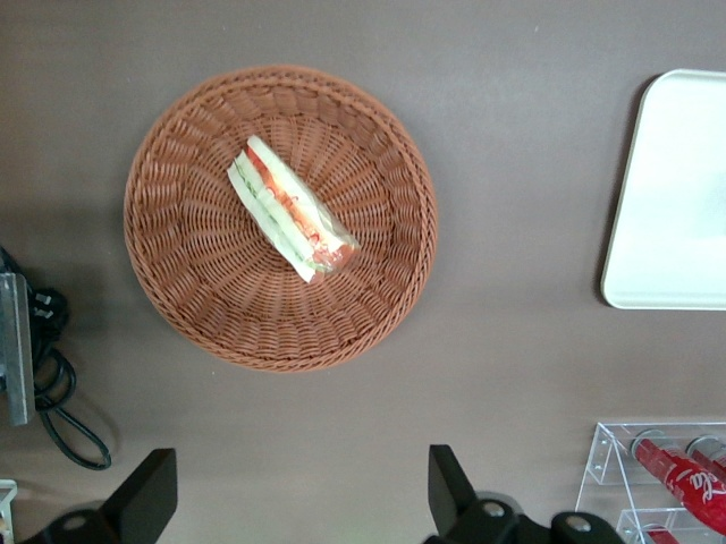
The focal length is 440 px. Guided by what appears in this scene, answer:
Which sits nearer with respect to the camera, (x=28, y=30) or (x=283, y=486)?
(x=28, y=30)

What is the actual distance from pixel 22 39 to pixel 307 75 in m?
0.265

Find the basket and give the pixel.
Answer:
(183, 285)

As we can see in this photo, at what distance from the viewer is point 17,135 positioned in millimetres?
420

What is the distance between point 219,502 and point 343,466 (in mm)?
167

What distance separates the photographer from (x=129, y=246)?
15.96 inches

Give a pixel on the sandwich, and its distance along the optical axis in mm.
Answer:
(289, 209), 371 mm

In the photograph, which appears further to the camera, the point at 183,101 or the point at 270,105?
the point at 270,105

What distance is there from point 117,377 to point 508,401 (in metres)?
0.476

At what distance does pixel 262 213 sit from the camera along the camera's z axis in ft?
1.260

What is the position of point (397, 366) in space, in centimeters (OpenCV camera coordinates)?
(3.8, 10.8, 53.3)

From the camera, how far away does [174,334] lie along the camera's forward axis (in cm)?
49.4

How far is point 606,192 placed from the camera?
496 mm

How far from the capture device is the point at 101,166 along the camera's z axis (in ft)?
1.428

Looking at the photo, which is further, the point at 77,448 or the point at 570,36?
the point at 77,448

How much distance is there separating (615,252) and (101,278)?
0.575 metres

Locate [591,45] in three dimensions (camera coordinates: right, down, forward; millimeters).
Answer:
(231, -237, 447)

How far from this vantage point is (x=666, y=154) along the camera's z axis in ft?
1.601

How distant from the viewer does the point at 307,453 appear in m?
0.558
